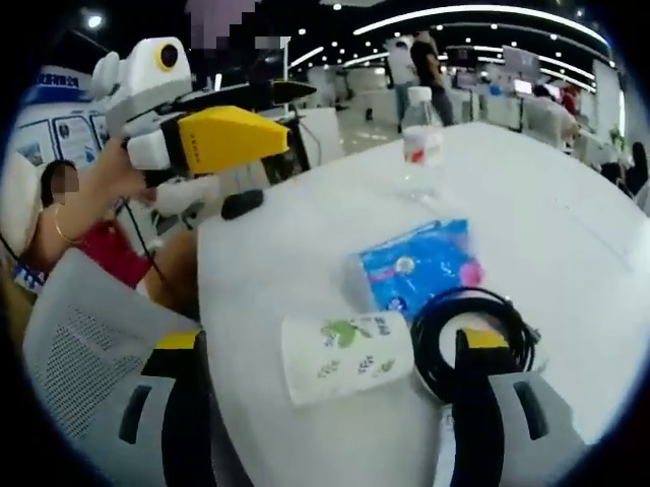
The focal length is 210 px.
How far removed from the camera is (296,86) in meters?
0.169

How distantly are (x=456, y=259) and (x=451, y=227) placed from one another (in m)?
0.033

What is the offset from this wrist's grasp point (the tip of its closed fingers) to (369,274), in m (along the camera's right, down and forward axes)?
(0.024, -0.024, 0.060)

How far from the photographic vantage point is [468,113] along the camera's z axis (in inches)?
95.47

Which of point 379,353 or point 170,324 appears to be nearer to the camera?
point 379,353

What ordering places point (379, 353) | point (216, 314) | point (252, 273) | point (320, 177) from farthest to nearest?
point (320, 177)
point (252, 273)
point (216, 314)
point (379, 353)

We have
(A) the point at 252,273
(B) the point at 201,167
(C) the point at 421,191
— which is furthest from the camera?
(C) the point at 421,191

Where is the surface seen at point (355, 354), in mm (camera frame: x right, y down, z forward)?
(15, 68, 113)

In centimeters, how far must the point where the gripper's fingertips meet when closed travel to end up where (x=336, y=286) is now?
9.8

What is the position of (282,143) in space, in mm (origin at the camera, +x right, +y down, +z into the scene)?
(-16, -34, 70)

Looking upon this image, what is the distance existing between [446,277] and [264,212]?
1.047 feet

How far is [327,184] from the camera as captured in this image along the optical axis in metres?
0.424

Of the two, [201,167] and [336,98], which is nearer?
[201,167]

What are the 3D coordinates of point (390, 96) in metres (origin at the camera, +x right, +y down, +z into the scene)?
(1.209, -2.824, 3.480)

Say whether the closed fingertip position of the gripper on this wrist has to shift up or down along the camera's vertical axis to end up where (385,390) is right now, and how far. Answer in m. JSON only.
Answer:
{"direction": "down", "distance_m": 0.062}

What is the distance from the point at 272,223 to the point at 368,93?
4.756 metres

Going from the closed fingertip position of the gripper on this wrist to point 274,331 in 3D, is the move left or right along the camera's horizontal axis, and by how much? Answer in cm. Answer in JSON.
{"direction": "left", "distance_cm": 6.6}

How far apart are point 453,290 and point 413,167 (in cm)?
18.8

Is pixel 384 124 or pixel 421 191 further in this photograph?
pixel 384 124

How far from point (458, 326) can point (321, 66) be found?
5330 millimetres

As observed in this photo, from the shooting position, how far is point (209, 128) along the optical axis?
0.065 m

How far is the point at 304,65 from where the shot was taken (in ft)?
12.162

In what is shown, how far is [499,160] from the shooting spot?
0.386 metres

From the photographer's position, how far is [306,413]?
0.128 meters

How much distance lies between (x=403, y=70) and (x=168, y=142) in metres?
3.669

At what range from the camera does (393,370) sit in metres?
0.112

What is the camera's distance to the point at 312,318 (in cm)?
20.1
